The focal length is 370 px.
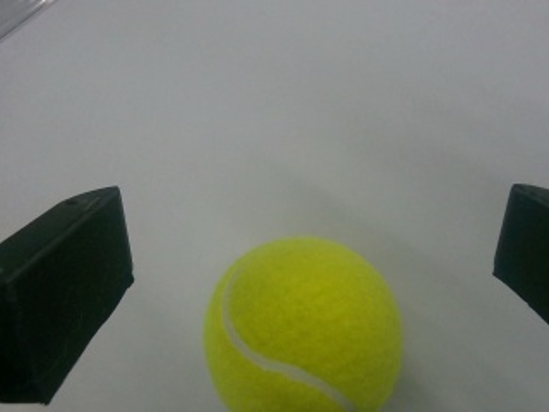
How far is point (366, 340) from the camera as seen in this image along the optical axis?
102 millimetres

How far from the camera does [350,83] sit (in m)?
0.215

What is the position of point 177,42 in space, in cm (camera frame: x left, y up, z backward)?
(6.8, 11.5, -26.2)

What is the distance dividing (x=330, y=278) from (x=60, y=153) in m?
0.203

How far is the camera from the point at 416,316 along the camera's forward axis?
15.3cm

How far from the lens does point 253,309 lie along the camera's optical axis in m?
0.105

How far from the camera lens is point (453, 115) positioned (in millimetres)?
192

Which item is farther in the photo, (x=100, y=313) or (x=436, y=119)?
(x=436, y=119)

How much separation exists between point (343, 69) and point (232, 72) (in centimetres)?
7.0

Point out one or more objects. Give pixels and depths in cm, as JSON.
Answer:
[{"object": "ball", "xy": [304, 325], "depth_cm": 9.9}]

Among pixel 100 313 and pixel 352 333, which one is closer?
pixel 100 313

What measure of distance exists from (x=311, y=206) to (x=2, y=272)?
0.141m

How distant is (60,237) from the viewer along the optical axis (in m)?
0.066

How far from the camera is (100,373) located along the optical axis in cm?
16.6

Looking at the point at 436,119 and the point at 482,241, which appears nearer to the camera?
the point at 482,241

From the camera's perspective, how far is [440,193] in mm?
175

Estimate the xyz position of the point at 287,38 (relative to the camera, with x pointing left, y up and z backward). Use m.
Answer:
(-0.009, 0.109, -0.242)

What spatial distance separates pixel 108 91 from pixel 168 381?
0.623 feet
